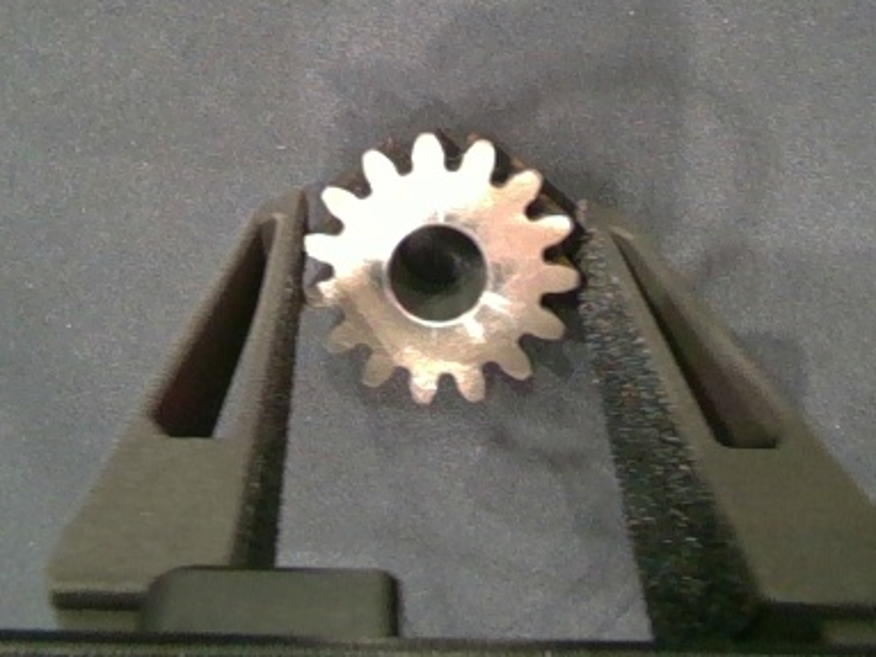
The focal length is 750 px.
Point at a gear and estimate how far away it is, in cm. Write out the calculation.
Position in the image: (440, 280)
Edges: (425, 134), (457, 390)
Span in the image = √((457 - 425)² + (390 - 134)²) = 258 px
Physical span ≈ 4.2 cm
Depth = focal length · physical span / span in the image = 750 · 4.2 / 258 = 12.2 cm
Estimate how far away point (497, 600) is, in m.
0.150
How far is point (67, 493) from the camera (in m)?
0.153
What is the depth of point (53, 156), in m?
0.138
